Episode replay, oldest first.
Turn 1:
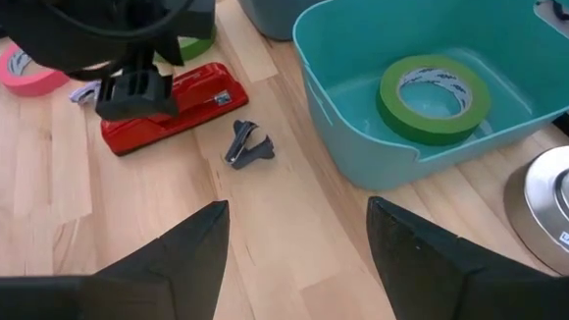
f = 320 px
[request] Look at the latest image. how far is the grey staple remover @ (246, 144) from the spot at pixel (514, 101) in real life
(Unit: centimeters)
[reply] 32.3
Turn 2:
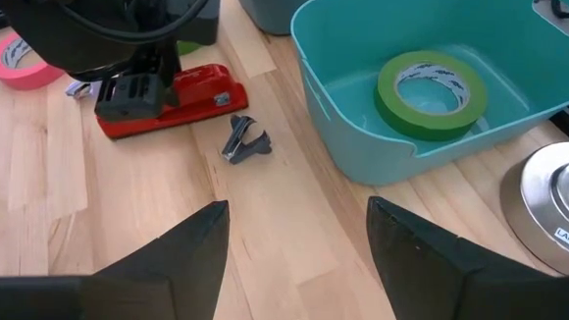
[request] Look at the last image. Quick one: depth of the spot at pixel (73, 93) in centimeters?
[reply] 41.5
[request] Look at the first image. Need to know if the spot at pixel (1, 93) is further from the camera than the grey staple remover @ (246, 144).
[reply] Yep
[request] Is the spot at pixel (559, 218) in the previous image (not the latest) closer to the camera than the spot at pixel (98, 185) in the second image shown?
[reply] Yep
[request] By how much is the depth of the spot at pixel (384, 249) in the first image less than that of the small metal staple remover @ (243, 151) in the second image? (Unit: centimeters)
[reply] 26.2
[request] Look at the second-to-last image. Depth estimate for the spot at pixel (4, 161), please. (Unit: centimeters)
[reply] 39.7
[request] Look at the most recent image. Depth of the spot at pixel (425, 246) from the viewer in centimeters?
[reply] 7.3
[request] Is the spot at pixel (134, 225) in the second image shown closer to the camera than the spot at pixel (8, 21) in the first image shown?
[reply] Nope
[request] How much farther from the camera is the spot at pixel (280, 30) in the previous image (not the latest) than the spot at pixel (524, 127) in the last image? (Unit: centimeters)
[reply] 14.3
